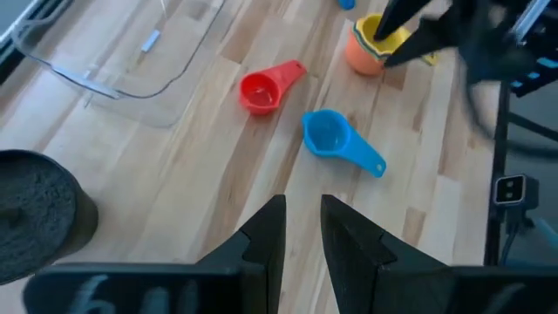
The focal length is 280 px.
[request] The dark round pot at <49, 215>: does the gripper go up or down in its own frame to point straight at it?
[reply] Down.
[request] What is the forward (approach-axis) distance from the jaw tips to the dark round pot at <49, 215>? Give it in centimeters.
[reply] Approx. 13.7cm.
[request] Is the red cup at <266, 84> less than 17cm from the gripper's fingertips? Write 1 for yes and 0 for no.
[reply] 0
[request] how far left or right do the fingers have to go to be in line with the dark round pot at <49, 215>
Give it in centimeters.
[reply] Left by 23.4cm.
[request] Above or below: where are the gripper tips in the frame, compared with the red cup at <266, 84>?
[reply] Below.
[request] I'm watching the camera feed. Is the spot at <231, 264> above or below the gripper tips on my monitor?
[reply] Below.
